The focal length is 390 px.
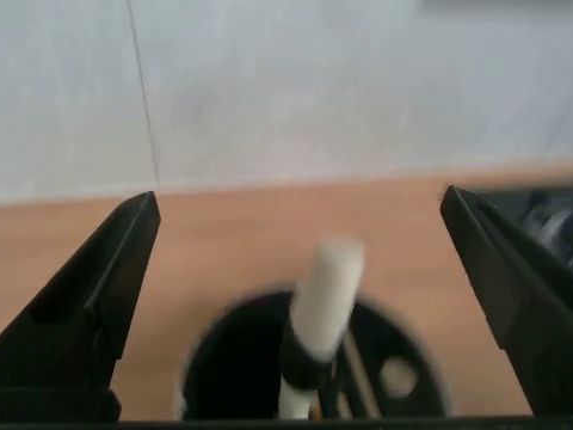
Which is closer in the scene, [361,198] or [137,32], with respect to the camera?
[137,32]

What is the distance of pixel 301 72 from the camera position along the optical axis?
24.90 inches

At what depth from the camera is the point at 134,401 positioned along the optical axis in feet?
1.21

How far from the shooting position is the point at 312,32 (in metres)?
0.60

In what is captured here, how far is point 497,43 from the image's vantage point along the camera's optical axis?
68.2cm

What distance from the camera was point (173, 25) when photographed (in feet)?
1.80

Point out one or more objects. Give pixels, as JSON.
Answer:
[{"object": "white-handled utensil", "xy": [325, 287]}]

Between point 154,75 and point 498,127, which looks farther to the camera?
point 498,127

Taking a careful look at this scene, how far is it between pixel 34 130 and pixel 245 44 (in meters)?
0.35

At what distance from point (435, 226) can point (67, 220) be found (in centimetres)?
58.9

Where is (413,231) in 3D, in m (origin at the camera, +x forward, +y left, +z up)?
(0.660, -0.212, -0.027)

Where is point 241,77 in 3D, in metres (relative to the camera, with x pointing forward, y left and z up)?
(0.616, 0.071, 0.217)

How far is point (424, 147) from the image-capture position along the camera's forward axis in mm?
787

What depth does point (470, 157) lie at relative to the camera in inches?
32.79

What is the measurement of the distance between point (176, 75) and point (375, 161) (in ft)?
1.33

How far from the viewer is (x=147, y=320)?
1.464 feet

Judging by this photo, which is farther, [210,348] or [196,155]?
[196,155]

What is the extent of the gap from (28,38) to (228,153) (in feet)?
1.09
